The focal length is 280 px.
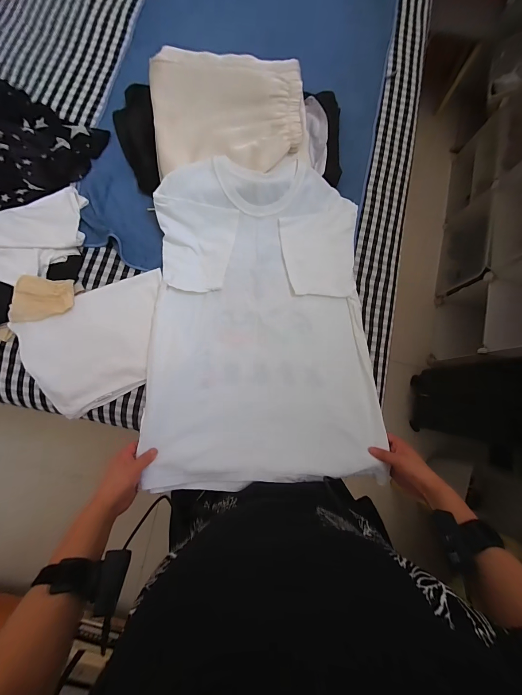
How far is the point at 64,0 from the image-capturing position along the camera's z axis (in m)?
0.724

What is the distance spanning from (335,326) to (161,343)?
1.174ft

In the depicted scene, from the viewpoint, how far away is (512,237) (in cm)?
104.4

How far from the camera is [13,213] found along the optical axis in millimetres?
588

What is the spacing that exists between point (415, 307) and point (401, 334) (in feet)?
0.532

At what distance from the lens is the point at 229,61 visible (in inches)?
22.77

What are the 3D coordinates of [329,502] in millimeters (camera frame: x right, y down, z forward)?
(100, 229, 410)

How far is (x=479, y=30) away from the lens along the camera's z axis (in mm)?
1343

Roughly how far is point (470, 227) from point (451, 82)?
910mm

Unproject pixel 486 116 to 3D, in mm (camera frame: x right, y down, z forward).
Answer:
(1135, -1162, 1396)

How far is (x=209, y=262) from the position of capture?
1.985 ft

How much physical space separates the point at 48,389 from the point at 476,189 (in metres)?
1.830

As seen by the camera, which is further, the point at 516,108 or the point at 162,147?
the point at 516,108

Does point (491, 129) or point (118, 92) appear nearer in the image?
point (118, 92)

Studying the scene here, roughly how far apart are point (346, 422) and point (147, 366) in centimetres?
40.7

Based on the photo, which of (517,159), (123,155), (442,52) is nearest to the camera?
(123,155)

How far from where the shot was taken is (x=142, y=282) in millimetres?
604

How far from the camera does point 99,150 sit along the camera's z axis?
0.655 metres

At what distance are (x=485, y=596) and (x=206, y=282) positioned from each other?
2.104ft

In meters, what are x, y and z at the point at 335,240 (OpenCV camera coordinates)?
(0.171, -0.245, 0.634)

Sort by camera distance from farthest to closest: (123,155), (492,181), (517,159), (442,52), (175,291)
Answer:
(442,52) → (492,181) → (517,159) → (123,155) → (175,291)

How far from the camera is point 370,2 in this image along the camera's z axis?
0.780m
